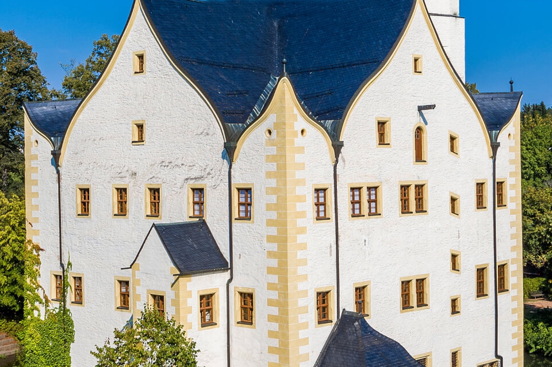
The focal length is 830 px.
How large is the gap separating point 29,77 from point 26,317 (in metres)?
28.1

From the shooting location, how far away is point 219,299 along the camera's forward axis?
28938 mm

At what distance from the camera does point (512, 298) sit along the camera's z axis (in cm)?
3528

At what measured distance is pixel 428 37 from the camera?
3212 centimetres

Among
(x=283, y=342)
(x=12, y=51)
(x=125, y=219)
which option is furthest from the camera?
(x=12, y=51)

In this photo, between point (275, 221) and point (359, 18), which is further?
point (359, 18)

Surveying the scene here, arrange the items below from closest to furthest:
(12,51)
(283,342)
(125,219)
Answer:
(283,342) < (125,219) < (12,51)

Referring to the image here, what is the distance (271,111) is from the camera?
1091 inches

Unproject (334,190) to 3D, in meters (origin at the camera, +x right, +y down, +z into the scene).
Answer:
(2.06, 0.24, 28.89)

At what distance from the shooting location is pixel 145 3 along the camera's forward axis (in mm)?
32094

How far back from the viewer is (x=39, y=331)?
34844 millimetres

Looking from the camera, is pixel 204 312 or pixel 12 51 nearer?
pixel 204 312

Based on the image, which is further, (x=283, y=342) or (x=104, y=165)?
(x=104, y=165)

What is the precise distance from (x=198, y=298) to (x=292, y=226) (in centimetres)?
416

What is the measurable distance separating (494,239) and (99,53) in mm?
33820

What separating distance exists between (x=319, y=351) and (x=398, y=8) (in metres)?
13.7

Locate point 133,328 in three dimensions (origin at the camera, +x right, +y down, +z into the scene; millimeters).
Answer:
(-5106, 5178, 29484)

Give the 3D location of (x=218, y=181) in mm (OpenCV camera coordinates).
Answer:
(-2060, -82, 29406)

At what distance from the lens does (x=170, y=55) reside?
101 ft

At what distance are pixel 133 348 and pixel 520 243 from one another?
18273 millimetres

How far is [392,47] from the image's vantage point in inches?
1217

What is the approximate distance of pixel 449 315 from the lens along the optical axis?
3238cm

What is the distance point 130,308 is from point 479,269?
14161 mm
